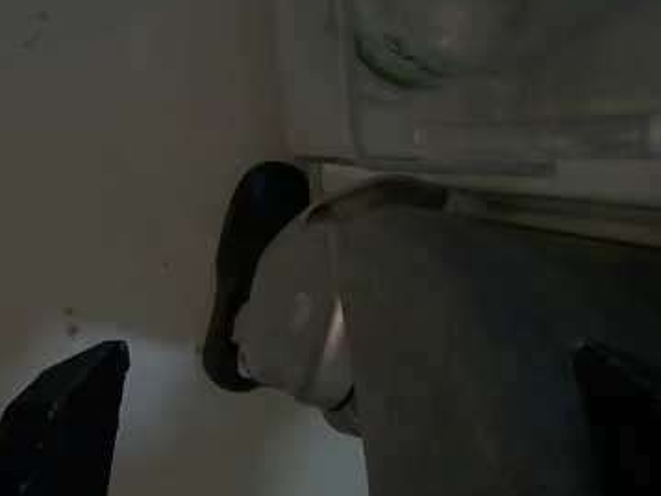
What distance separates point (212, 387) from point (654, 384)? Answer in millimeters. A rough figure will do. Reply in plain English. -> Somewhere around 538 mm.
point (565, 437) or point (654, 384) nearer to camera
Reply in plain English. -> Point (654, 384) is closer to the camera.
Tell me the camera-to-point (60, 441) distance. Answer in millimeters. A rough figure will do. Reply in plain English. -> Somewhere near 83 mm.
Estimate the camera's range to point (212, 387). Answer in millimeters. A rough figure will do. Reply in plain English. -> I'd say 604 mm.
